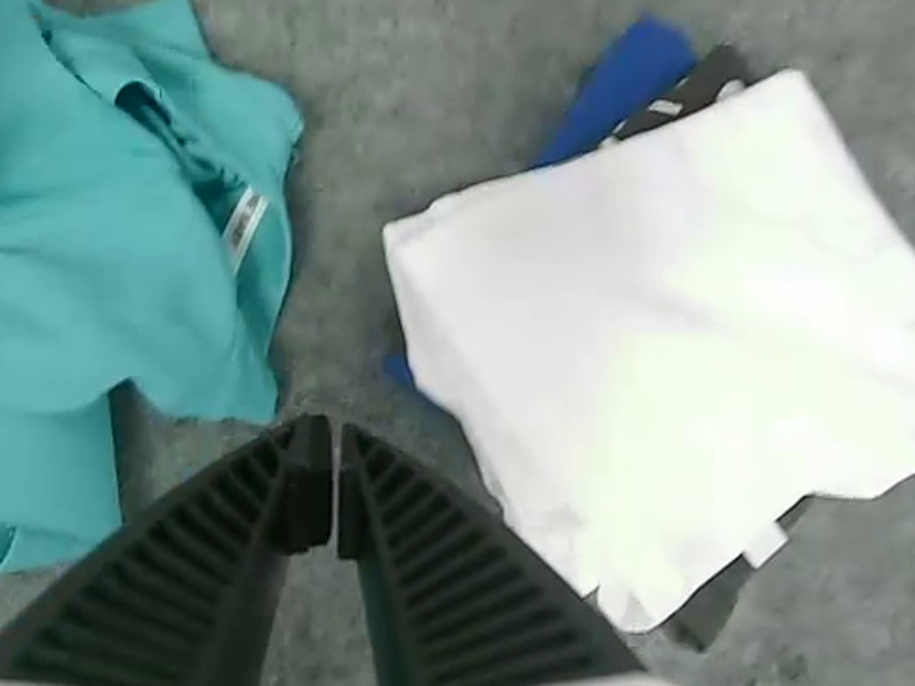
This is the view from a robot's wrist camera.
**Question:** Is the folded white shirt seen at x=673, y=344 more than 28 centimeters wide, edge to edge?
[A] Yes
[B] No
**Answer:** [B] No

**Question:** Can you measure the teal shirt seen at x=17, y=267 to the folded white shirt seen at x=673, y=344?
[A] 38.1 centimeters
[B] 20.6 centimeters
**Answer:** [B] 20.6 centimeters

**Question:** How far back from the lens is the folded white shirt seen at x=673, y=344?
[A] 27.1 centimeters
[B] 13.3 centimeters
**Answer:** [A] 27.1 centimeters

